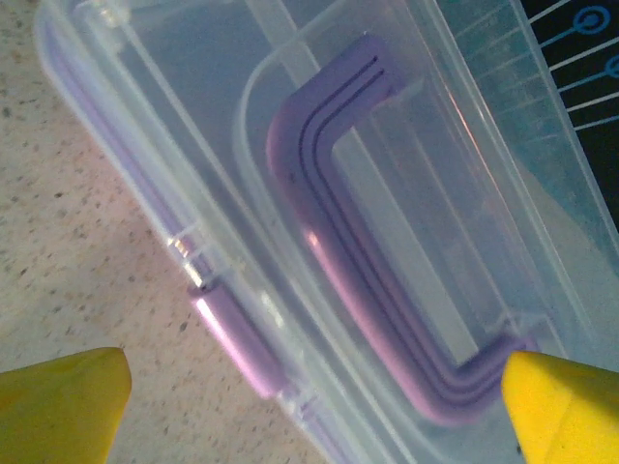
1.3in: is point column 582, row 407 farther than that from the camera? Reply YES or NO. YES
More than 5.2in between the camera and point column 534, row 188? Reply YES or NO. YES
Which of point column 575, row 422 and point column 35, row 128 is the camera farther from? point column 35, row 128
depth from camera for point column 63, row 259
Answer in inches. ~7.4in
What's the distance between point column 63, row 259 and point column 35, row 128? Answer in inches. ~2.6in
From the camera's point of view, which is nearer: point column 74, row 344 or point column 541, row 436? point column 541, row 436
